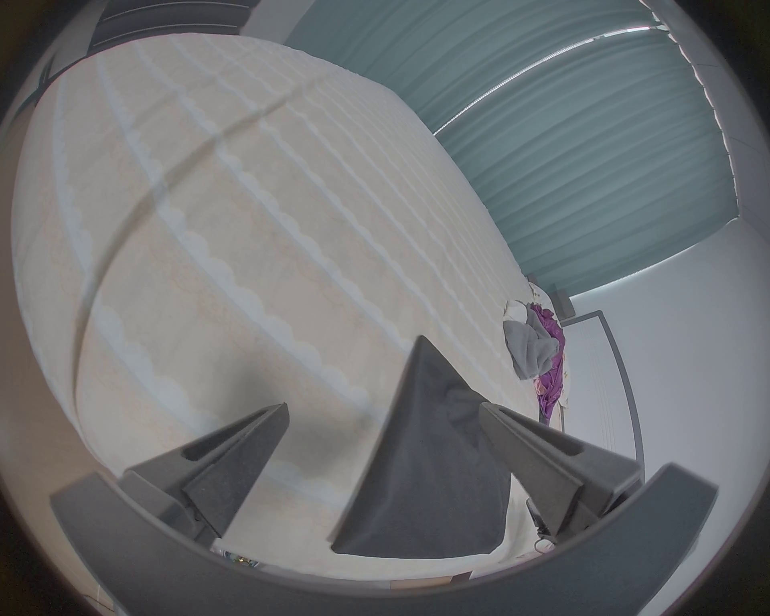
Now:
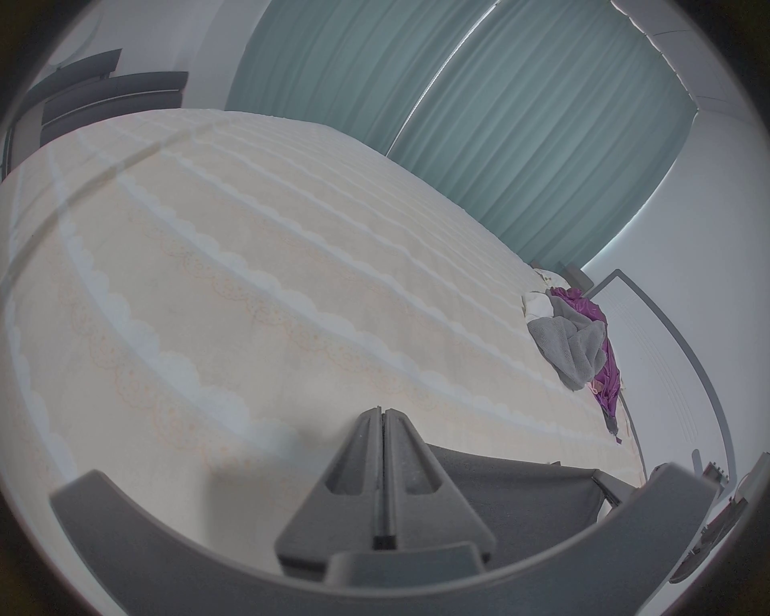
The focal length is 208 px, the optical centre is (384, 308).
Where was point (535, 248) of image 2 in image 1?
[537, 265]
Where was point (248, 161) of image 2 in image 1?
[352, 139]
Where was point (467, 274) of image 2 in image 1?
[475, 273]
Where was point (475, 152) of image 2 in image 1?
[516, 162]
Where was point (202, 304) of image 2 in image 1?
[358, 257]
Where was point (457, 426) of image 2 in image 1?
[451, 353]
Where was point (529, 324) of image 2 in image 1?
[505, 322]
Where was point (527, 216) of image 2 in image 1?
[540, 234]
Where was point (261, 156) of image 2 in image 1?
[359, 134]
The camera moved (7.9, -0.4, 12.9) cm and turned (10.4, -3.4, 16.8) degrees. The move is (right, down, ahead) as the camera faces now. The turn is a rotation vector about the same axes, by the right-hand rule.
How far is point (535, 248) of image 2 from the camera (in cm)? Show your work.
Match in image 1: (537, 265)
Lens distortion: too large to triangulate
Depth by eye ~ 131.1 cm
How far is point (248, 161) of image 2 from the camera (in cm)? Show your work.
Match in image 1: (352, 139)
Lens distortion: too large to triangulate
Depth by eye ~ 21.9 cm
